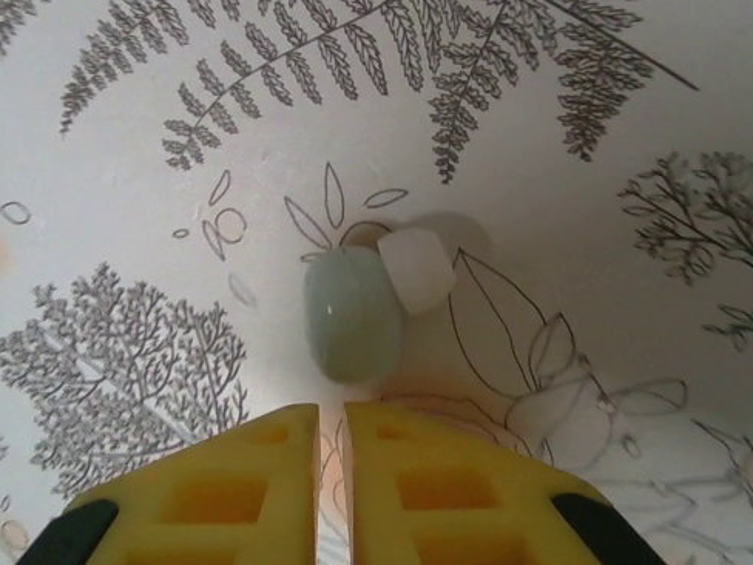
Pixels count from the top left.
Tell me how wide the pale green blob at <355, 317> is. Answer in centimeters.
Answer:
Something like 1.6 cm.
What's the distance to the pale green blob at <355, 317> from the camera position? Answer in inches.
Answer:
The pale green blob at <355, 317> sits about 3.6 in away.
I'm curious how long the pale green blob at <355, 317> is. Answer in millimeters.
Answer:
Approximately 22 mm.
